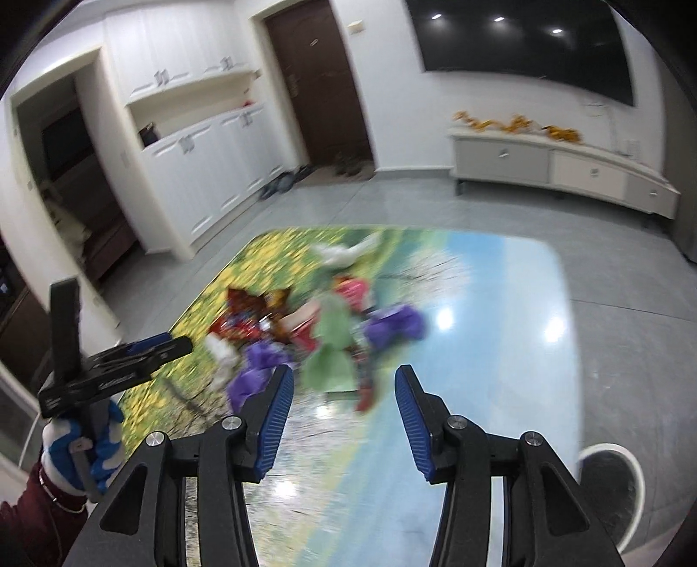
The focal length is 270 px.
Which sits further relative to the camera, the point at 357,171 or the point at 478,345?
the point at 357,171

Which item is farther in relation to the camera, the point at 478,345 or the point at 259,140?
the point at 259,140

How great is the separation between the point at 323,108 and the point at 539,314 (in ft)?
9.176

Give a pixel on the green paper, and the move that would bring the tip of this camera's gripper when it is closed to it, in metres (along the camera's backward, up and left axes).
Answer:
(331, 345), offset (-0.104, 0.001, 0.011)

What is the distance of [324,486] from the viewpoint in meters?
0.185

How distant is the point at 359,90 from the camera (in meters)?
1.468

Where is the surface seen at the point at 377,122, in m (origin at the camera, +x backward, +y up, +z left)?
(-1.626, 1.319, -0.247)

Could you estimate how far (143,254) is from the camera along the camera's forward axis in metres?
2.443

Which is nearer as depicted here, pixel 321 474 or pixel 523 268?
pixel 321 474

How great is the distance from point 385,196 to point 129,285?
2.338 meters

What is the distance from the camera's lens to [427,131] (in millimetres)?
1520

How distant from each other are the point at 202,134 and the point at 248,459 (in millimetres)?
2358

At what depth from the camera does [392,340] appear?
10.95 inches

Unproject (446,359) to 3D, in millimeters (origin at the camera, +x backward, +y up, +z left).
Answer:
(-245, -54, -100)

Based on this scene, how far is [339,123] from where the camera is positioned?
2.241m

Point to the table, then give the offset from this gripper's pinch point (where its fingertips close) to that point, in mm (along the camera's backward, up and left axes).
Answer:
(501, 305), offset (-140, 34, -179)

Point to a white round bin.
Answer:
[610,484]

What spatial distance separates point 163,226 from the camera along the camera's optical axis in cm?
160.7

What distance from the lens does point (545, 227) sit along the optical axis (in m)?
1.089

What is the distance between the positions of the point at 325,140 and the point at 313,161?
30.9 cm
